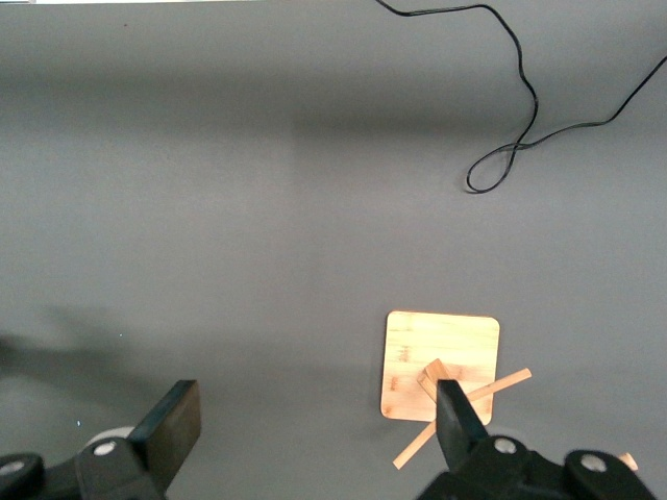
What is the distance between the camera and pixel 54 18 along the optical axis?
0.604m

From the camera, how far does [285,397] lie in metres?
0.614

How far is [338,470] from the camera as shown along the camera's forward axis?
615mm

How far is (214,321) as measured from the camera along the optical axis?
614 millimetres

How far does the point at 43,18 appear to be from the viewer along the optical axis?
60.5 cm

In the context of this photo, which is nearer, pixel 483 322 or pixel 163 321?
pixel 483 322

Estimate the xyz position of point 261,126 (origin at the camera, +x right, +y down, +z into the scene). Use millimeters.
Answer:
(-111, -184, 594)

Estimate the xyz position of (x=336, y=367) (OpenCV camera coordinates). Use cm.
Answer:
(0.0, 17.4, 60.6)

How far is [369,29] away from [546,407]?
2.003ft

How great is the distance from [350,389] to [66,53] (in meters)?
0.666

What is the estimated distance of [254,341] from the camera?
0.612 metres

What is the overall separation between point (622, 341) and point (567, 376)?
9.3 centimetres

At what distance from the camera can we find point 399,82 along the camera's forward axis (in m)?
0.578

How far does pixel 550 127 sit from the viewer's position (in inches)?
22.39

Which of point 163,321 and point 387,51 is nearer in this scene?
point 387,51

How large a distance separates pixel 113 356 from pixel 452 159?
23.58 inches

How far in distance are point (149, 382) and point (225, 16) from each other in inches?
22.37

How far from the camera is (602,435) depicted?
23.14 inches

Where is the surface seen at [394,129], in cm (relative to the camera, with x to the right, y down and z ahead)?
(8.4, -17.6, 58.2)

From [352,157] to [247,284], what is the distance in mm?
245

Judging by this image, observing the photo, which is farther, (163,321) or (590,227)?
(163,321)
